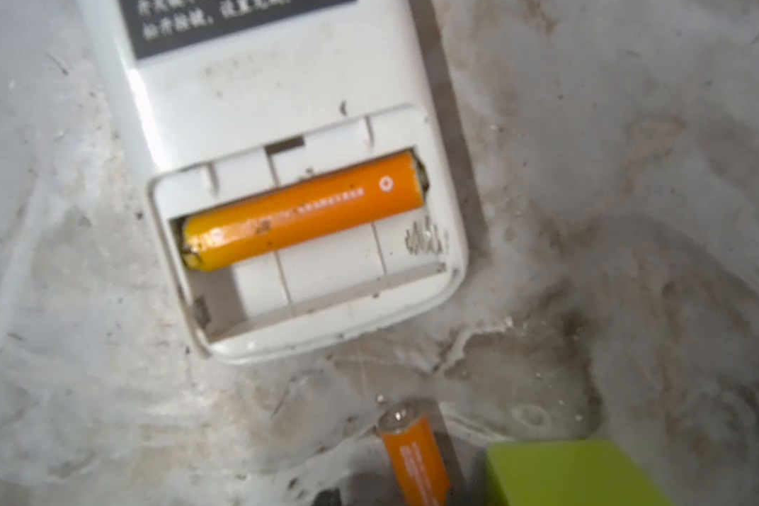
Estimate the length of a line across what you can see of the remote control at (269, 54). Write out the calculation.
Physical span ≈ 5.1 cm
Edge pixels: (111, 103), (409, 12)
Span in pixels = √((409 − 111)² + (103 − 12)²) = 312 px
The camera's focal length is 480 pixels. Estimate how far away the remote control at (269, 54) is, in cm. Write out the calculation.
Depth = focal length × physical span / span in pixels = 480 × 5.1 / 312 = 7.8 cm
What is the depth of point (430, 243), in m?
0.088
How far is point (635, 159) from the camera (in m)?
0.103
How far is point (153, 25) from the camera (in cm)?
7.6
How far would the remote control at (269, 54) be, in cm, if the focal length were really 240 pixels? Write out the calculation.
Depth = focal length × physical span / span in pixels = 240 × 5.1 / 312 = 3.9 cm
